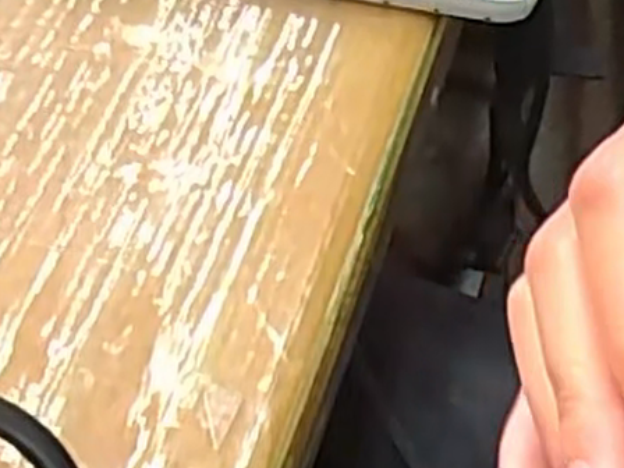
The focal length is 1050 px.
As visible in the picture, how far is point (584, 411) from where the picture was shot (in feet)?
0.501

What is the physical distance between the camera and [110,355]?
24.5 centimetres

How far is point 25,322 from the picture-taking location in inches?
9.86

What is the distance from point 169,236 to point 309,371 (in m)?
0.049

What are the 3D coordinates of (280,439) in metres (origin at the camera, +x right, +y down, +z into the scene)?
(-0.006, 0.045, 0.237)

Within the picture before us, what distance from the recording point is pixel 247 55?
0.287 meters

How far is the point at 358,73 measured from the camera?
11.14 inches

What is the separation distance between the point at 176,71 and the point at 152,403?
92mm

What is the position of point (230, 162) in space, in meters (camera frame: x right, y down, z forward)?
(-0.020, -0.018, 0.271)

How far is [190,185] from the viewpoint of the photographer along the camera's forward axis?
10.53 inches

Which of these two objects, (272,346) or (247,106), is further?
(247,106)

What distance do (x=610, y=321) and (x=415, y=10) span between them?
0.162 m

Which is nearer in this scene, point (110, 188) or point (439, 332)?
point (110, 188)

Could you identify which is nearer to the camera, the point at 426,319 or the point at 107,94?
the point at 107,94

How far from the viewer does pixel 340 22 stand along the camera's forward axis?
0.961 ft

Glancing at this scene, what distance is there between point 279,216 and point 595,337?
0.398 ft

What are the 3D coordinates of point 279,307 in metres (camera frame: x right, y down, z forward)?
(-0.007, 0.017, 0.250)

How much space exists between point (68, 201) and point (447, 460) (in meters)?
0.283

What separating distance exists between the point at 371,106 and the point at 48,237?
0.287 feet

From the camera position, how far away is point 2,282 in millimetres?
256

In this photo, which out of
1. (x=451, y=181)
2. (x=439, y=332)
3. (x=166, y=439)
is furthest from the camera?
(x=451, y=181)

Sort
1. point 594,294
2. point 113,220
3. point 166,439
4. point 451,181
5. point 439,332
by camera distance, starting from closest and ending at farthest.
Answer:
point 594,294, point 166,439, point 113,220, point 439,332, point 451,181

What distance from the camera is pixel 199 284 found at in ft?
0.834
